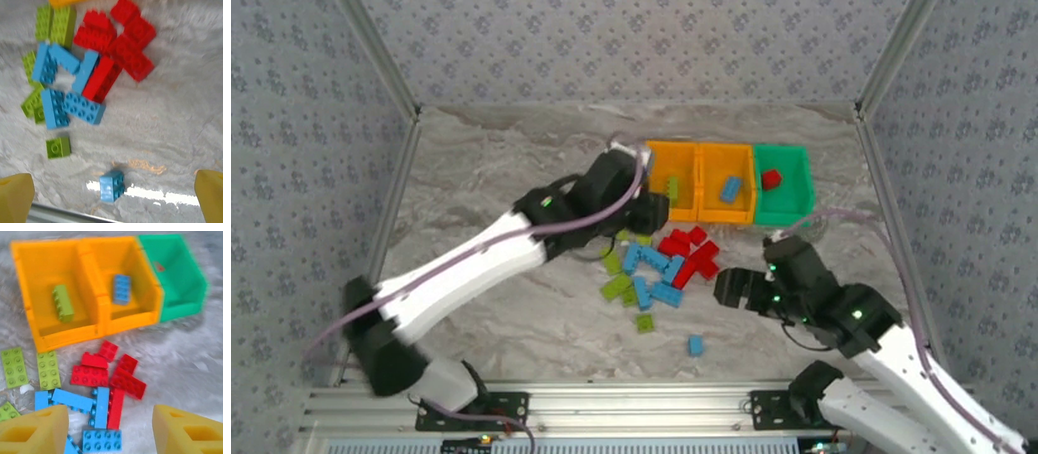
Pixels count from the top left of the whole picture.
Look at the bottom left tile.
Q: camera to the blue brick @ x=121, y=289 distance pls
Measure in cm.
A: 40.4 cm.
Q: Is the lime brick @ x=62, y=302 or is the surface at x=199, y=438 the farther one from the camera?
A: The lime brick @ x=62, y=302 is further.
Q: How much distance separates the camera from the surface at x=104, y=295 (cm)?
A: That's 32.2 cm.
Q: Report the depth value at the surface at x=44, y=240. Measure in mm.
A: 420 mm from the camera.
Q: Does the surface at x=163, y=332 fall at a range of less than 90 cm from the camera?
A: Yep
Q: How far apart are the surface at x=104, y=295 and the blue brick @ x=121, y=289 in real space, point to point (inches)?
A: Close to 3.7 in.
